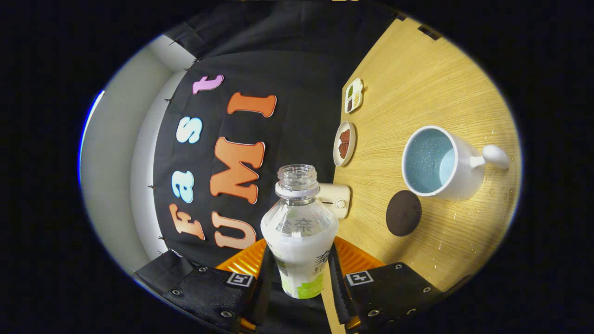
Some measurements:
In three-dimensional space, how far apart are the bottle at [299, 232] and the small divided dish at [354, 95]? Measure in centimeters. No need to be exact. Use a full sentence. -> The distance of the bottle at [299, 232] from the small divided dish at [354, 95] is about 64 centimeters.
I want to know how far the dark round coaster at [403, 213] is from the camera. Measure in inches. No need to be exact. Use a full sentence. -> The dark round coaster at [403, 213] sits 9 inches from the camera.
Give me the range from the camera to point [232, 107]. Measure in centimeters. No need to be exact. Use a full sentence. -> Point [232, 107] appears at a camera distance of 74 centimeters.
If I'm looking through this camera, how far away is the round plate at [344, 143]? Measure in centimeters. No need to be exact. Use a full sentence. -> The z-distance from the camera to the round plate at [344, 143] is 60 centimeters.
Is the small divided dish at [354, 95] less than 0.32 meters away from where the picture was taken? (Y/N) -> N
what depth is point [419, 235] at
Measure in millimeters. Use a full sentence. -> The z-distance from the camera to point [419, 235] is 170 millimeters.
